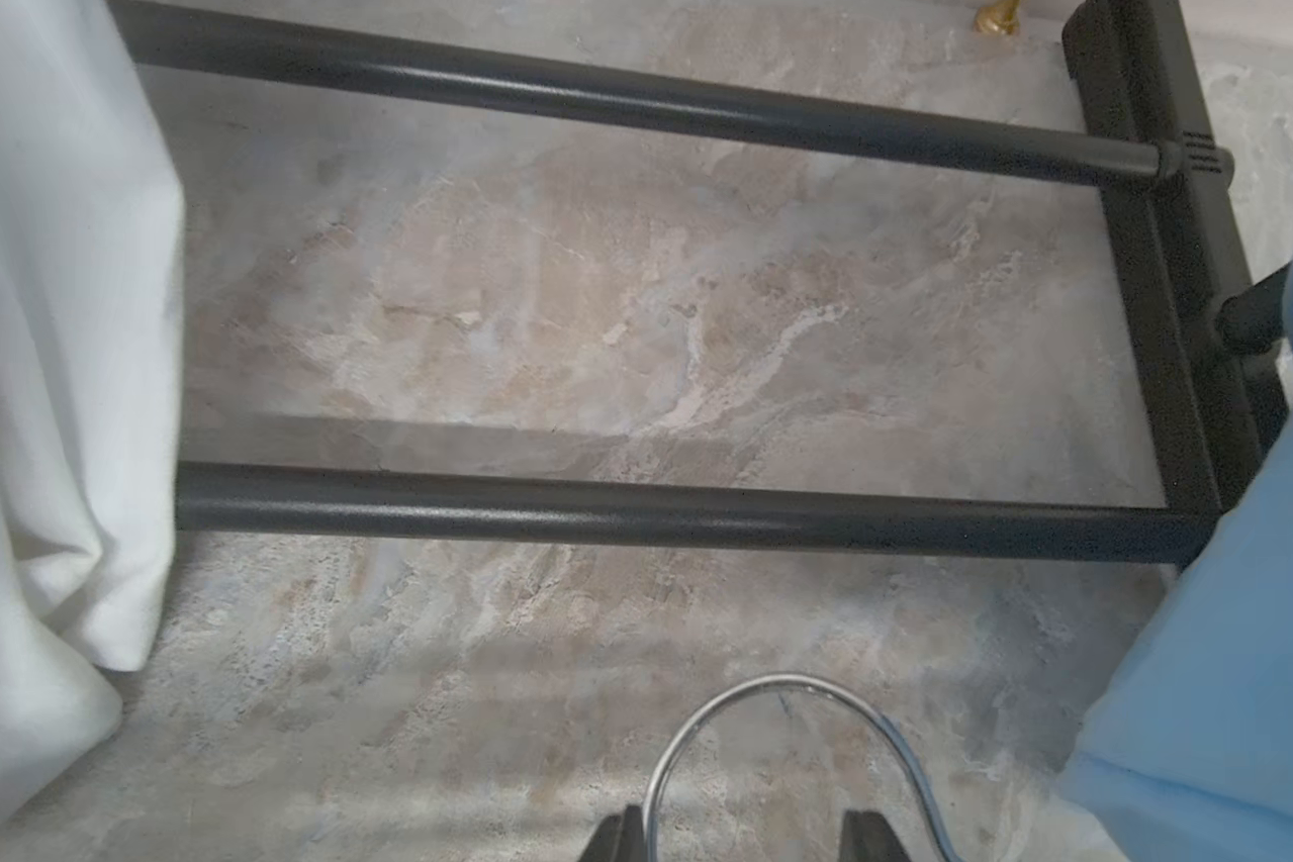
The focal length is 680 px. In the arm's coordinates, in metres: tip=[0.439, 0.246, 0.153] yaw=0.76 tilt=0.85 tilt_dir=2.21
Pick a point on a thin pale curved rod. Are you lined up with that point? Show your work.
Thin pale curved rod: at (773, 682)
Where the gripper would land if it went straight down: (687, 790)
Offset right in the image ≈ 0.028 m
Offset up in the image ≈ 0.031 m
Image right, in the arm's axes = (cos(yaw), sin(yaw)) = (cos(0.76), sin(0.76)) = (0.725, 0.689)
Image up, in the arm's axes = (-sin(yaw), cos(yaw)) = (-0.689, 0.725)
Move = offset right × image right + offset up × image up = 0.028 × (0.725, 0.689) + 0.031 × (-0.689, 0.725) = (-0.001, 0.042) m
New position = tip + move = (0.439, 0.246) + (-0.001, 0.042) = (0.438, 0.288) m
Length of the move = √((-0.001)² + 0.042²) = 0.042 m
Lined up (within 0.02 m)? 0.042 ≥ 0.02, so no
